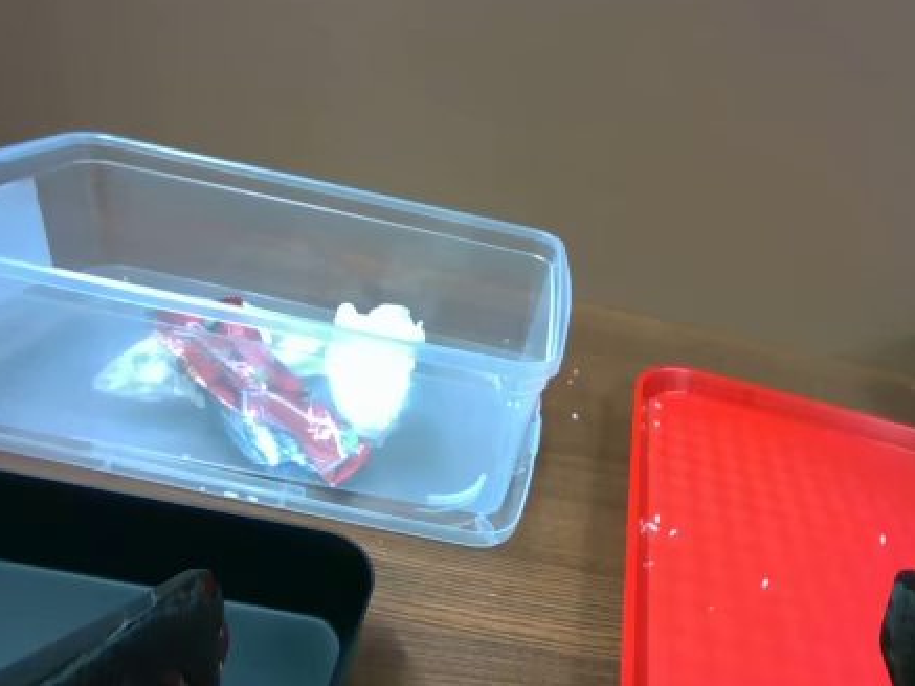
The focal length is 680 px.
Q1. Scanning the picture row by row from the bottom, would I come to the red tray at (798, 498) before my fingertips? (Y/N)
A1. N.

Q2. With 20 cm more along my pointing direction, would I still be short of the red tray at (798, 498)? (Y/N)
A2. Y.

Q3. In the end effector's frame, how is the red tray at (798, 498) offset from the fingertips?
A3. 0.152 m right, then 0.193 m down, then 0.279 m forward.

